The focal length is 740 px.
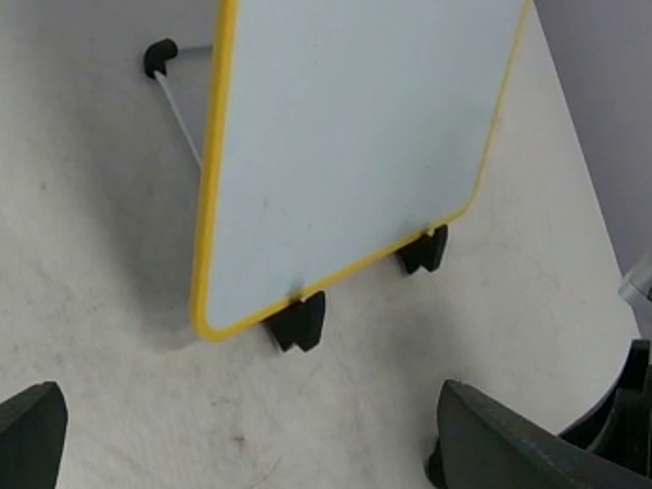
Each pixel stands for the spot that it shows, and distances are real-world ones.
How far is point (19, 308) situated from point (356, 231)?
0.186m

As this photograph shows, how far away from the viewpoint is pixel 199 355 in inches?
13.66

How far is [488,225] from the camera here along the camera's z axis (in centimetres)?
61.7

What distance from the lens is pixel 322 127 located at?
34.3 cm

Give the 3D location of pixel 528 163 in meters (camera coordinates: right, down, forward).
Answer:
(0.187, -0.074, 0.721)

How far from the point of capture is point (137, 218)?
347mm

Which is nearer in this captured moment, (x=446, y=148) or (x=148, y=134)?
(x=148, y=134)

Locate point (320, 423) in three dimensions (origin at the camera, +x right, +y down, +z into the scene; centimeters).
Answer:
(-0.3, 9.6, 39.3)

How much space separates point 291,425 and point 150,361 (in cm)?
9.1

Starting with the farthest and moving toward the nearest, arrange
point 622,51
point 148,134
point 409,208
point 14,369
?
point 622,51 > point 409,208 > point 148,134 > point 14,369

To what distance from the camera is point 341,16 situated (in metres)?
0.326

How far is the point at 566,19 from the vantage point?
3.002ft

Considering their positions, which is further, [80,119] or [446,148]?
[446,148]

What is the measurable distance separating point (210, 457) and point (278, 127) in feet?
0.495

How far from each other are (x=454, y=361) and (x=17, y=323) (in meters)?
0.317

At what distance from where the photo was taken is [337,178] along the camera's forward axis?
0.370m

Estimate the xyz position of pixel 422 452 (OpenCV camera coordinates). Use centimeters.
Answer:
(5.9, 12.8, 45.4)

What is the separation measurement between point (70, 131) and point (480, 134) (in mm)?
274

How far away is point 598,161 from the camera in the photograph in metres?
0.885

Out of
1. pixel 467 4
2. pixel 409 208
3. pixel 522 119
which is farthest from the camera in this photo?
pixel 522 119

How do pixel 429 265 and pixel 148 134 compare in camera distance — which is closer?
pixel 148 134

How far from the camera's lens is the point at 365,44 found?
349 mm

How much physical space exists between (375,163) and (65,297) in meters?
0.176
